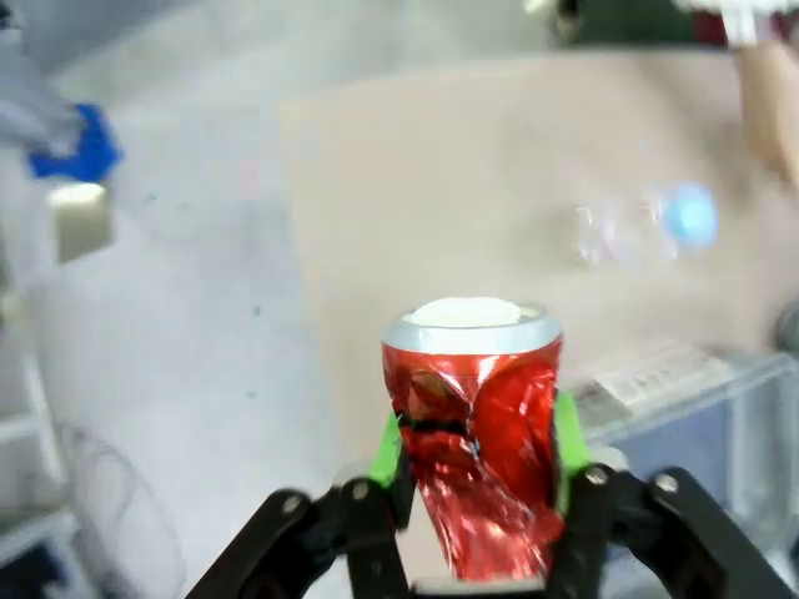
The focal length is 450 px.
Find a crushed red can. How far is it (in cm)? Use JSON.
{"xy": [470, 362], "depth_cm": 10.8}
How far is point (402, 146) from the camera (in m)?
0.385
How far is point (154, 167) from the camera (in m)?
1.316
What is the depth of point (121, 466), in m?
1.283
